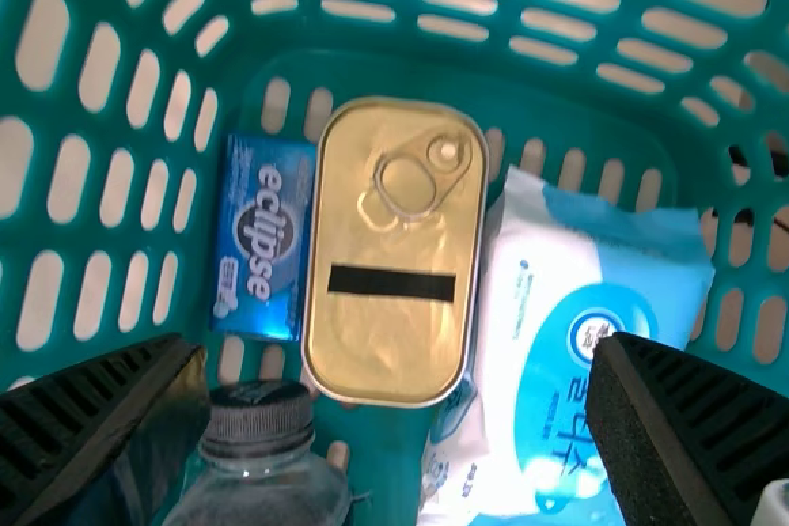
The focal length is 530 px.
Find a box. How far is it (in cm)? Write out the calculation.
Location: (264, 234)
Opposite edges: (252, 334), (270, 138)
Apparent span = sqrt((270 - 252)**2 + (334 - 138)**2) = 197 px
True span ~ 7.5 cm
Distance from the camera = focal length * true span / apparent span = 530 * 7.5 / 197 = 20.2 cm
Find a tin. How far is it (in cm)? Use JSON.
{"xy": [387, 344], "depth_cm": 18.3}
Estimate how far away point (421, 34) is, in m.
0.197
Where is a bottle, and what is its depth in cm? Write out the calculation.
Location: (260, 515)
Opposite edges: (174, 507), (351, 507)
Apparent span = 351 - 174 = 177 px
True span ~ 6.2 cm
Distance from the camera = focal length * true span / apparent span = 530 * 6.2 / 177 = 18.6 cm
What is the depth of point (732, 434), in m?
0.082
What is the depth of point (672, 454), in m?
0.080
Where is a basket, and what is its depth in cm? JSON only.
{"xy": [409, 69], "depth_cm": 21.8}
